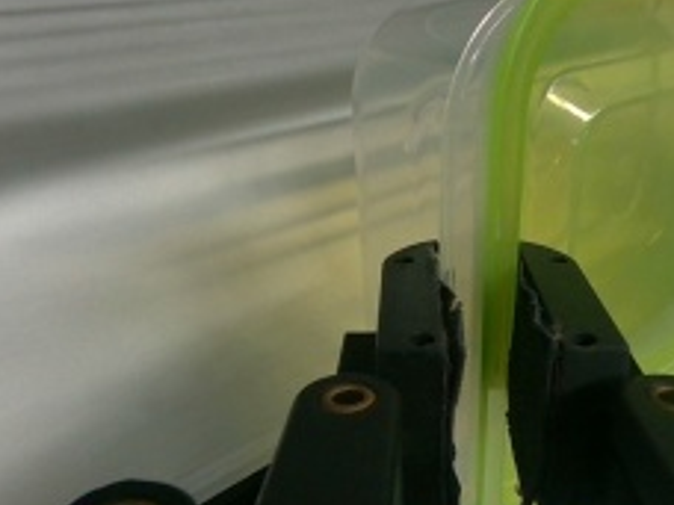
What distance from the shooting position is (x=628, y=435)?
64 mm

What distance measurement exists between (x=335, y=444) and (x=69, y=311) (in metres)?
0.094

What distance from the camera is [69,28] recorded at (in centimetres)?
18.3

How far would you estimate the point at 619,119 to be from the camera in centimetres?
14.3

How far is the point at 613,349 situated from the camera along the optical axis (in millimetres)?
71

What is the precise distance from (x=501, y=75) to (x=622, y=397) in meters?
0.043

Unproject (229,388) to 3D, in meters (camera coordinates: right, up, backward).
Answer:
(-0.023, -0.029, -0.140)

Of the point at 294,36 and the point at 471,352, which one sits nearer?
the point at 471,352

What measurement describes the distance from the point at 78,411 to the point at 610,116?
0.128 meters

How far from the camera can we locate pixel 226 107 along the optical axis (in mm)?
184

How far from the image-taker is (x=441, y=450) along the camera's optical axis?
77 mm

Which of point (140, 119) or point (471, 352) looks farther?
point (140, 119)

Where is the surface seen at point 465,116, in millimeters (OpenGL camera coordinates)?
(18, 19, -88)

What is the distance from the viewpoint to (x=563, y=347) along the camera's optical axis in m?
0.073

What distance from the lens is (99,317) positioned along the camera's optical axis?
141 millimetres

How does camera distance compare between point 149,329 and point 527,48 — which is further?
point 149,329

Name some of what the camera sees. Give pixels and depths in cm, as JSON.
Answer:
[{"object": "container", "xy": [660, 146], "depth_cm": 15.7}]

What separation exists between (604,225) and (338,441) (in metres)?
0.119
